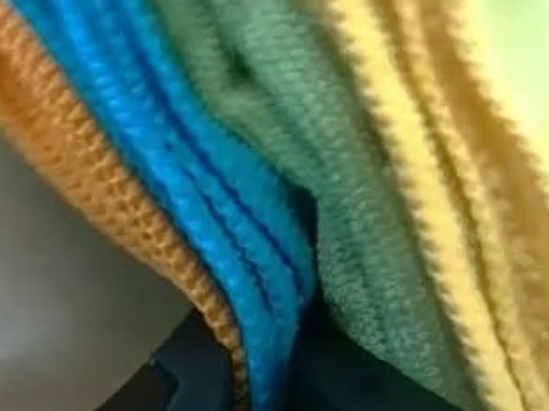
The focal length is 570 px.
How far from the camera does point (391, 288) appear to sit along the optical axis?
8.9 cm

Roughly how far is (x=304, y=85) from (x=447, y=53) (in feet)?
0.081

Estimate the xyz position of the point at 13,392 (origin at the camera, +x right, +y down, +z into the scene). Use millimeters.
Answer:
(-52, 37, 106)

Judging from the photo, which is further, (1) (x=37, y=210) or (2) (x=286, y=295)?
(1) (x=37, y=210)

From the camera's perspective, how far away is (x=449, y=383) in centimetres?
9.0

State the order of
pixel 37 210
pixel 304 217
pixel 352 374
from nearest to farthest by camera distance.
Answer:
pixel 352 374 < pixel 304 217 < pixel 37 210

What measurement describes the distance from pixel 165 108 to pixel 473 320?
0.056 meters

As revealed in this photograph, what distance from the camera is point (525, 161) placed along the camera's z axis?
0.311 ft

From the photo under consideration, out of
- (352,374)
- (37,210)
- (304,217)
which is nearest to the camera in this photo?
(352,374)

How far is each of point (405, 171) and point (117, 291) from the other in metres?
0.070

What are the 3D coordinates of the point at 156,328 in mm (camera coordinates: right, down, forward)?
(-27, 28, 127)

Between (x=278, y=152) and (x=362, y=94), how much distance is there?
1.5 centimetres

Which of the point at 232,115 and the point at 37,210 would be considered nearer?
the point at 232,115

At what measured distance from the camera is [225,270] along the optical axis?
0.086m

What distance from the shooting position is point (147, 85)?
88 mm

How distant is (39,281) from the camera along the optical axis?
0.379 ft

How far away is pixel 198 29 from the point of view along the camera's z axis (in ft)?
0.291

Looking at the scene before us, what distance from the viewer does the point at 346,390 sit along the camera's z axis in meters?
0.069

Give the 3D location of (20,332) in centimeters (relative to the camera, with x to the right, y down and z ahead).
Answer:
(-5.2, 2.6, 11.0)

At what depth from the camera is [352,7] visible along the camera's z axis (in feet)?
0.283

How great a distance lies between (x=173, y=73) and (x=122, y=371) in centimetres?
6.7

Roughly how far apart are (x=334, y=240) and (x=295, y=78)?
2.6cm
